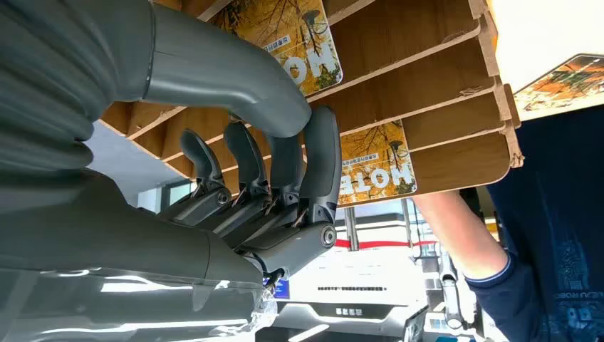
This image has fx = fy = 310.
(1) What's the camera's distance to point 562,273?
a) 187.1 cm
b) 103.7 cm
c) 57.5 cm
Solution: c)
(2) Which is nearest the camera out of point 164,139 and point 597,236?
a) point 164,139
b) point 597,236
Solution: a)
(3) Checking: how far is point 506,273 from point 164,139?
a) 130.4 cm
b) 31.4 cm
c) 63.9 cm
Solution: c)
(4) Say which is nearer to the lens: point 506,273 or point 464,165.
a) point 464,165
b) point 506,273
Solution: a)
